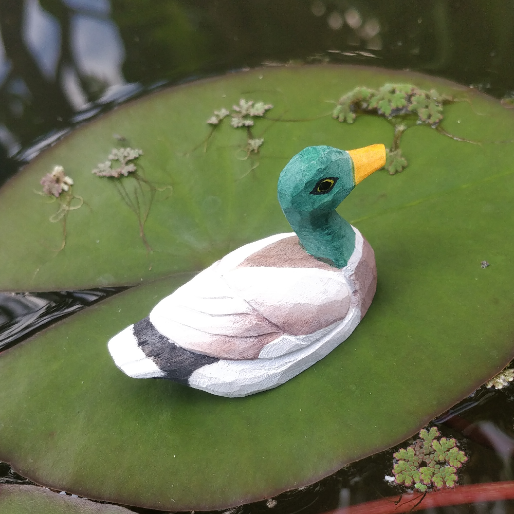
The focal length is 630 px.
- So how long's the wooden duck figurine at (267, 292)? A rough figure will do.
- 0.07 m
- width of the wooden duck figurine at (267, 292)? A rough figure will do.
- 0.03 m
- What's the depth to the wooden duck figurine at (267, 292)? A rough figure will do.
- 0.15 m
